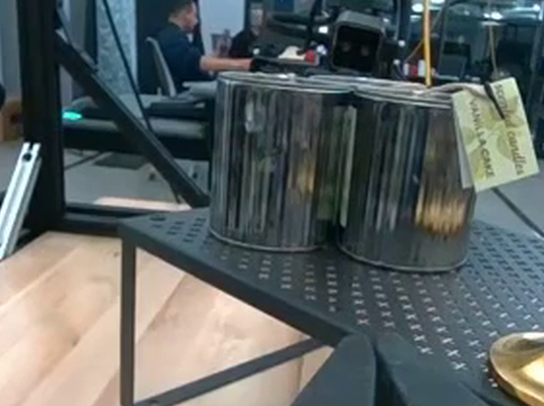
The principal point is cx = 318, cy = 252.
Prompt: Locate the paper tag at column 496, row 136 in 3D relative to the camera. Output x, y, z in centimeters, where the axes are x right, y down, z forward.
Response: (9.2, -5.9, 31.3)

